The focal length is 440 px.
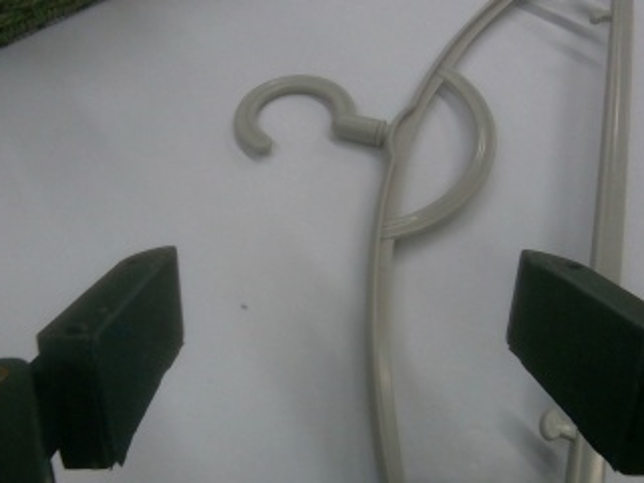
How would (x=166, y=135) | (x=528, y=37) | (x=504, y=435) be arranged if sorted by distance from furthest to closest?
1. (x=528, y=37)
2. (x=166, y=135)
3. (x=504, y=435)

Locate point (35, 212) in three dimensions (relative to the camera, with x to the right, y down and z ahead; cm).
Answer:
(-14.1, -1.4, 20.9)

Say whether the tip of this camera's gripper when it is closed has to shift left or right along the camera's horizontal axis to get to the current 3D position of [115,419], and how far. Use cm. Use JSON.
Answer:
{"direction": "left", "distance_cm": 3.7}

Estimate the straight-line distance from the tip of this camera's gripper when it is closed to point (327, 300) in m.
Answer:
0.08

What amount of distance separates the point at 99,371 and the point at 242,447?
4.26 inches

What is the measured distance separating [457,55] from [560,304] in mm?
220

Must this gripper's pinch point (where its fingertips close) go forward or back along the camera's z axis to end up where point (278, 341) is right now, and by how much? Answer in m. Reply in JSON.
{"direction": "forward", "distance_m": 0.064}

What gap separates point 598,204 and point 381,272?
11.0 cm

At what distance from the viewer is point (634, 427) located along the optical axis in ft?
0.23

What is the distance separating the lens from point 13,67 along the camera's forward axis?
26.3 cm

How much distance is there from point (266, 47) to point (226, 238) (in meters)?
0.14

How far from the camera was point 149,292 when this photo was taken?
8.1 cm

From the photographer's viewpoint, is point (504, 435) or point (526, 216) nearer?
point (504, 435)

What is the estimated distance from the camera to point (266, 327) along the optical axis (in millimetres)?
180

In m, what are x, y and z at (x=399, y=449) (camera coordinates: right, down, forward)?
(0.027, 0.073, 0.155)

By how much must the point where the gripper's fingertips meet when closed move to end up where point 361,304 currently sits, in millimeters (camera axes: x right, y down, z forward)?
(12, 20, 72)

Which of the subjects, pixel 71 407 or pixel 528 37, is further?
pixel 528 37

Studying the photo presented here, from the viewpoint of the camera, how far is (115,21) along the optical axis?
0.28m

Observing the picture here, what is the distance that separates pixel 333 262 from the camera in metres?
0.20

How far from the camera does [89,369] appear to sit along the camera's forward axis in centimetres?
6.4

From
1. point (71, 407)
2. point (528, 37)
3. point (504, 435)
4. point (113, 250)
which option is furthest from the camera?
point (528, 37)

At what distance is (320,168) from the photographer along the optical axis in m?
0.22

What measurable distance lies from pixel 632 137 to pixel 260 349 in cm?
21.7

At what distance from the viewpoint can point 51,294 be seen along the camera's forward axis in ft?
0.61

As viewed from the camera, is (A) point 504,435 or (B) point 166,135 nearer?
(A) point 504,435

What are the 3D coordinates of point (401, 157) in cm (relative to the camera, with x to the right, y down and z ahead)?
(4.0, -4.2, 22.2)

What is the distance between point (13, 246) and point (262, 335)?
128mm
